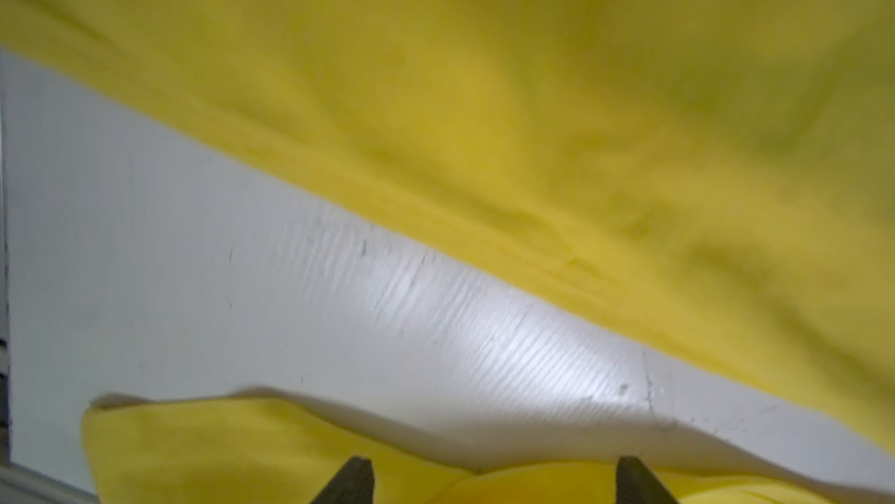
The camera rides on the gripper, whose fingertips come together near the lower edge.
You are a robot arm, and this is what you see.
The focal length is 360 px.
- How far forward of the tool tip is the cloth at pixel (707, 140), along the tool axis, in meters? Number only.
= 0.084
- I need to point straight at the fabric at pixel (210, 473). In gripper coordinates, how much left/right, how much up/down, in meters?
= left 0.163; down 0.103
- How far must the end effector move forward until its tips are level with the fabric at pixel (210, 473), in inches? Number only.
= 3.1
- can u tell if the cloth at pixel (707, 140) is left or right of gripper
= right
